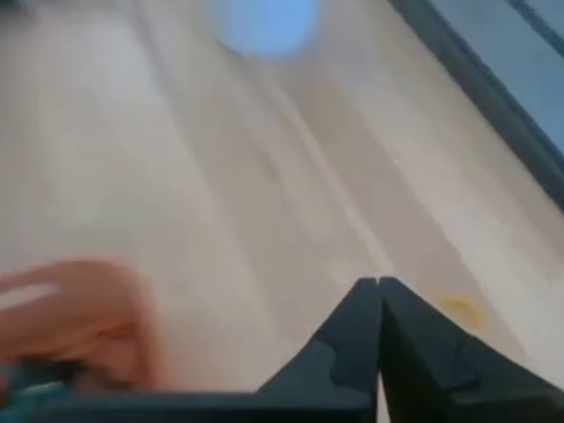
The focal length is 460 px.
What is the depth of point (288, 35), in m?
0.40
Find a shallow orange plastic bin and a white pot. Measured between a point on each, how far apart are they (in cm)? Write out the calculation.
Shallow orange plastic bin: at (64, 310), depth ≈ 25.5 cm
White pot: at (264, 9), depth ≈ 36.4 cm
Gap across the image ≈ 24.3 cm
Depth gap = 36.4 - 25.5 = 10.9 cm
Straight-line distance = √(gap across the image² + depth gap²) = √(24.3² + 10.9²) = 26.6 cm
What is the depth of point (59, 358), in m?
0.27
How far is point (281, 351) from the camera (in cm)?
29.6
